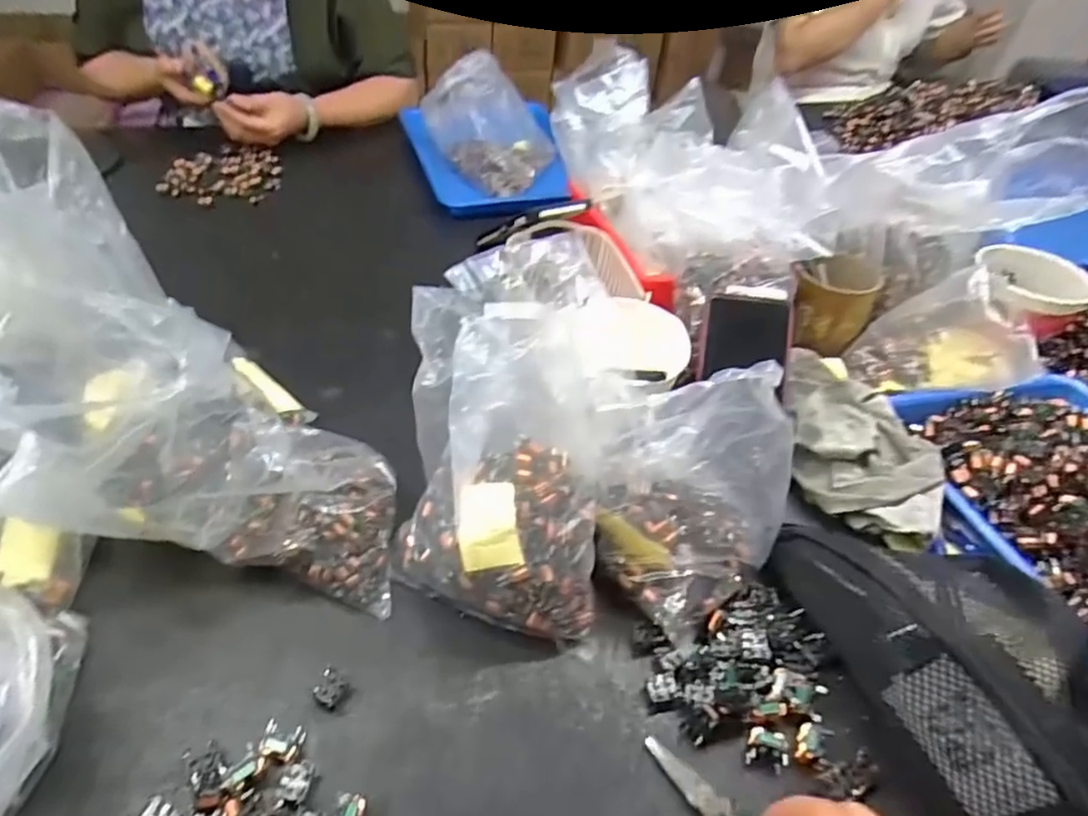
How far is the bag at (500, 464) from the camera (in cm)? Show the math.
Edges: (513, 303), (491, 624)
True size ≈ 23.1 cm
Size in the image = √((513 - 491)² + (624 - 303)²) = 322 px
Focal length ≈ 640 px
Depth = focal length × true size / size in the image = 640 × 23.1 / 322 = 45.9 cm
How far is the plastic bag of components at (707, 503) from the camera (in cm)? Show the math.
Edges: (716, 373), (687, 643)
True size ≈ 18.9 cm
Size in the image = √((716 - 687)² + (643 - 373)²) = 272 px
Depth = focal length × true size / size in the image = 640 × 18.9 / 272 = 44.5 cm
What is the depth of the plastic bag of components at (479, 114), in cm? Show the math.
Edges: (444, 71), (527, 188)
True size ≈ 20.7 cm
Size in the image = √((527 - 444)² + (188 - 71)²) = 143 px
Depth = focal length × true size / size in the image = 640 × 20.7 / 143 = 92.6 cm
